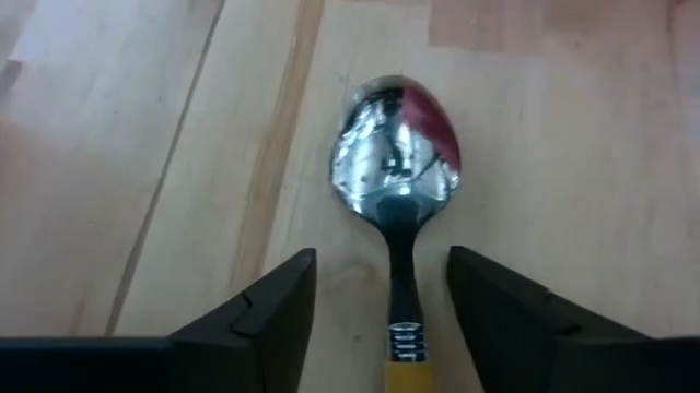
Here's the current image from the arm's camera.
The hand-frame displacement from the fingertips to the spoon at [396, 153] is 0.2 cm right, 3.3 cm up and 0.5 cm forward.
